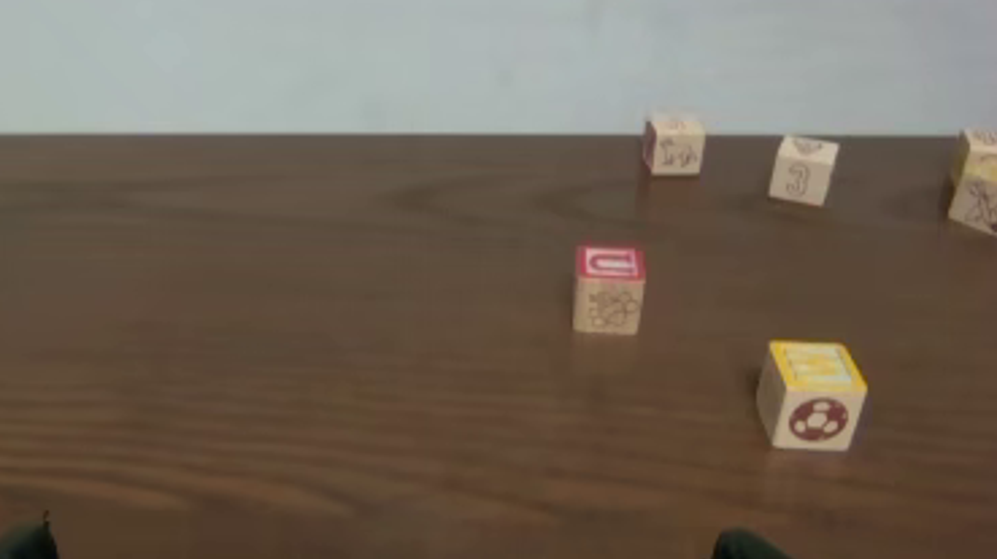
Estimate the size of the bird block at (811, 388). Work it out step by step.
Physical size ~ 4.0 cm
Opposite edges: (808, 449), (814, 344)
Apparent size = sqrt((814 - 808)**2 + (449 - 344)**2) = 105 px
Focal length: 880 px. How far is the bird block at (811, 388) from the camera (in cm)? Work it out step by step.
Depth = focal length * physical size / apparent size = 880 * 4.0 / 105 = 33.5 cm
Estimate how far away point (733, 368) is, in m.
0.38
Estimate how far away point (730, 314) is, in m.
0.41
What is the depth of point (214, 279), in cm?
45.3
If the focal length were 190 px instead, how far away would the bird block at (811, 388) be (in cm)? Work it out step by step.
Depth = focal length * physical size / apparent size = 190 * 4.0 / 105 = 7.2 cm
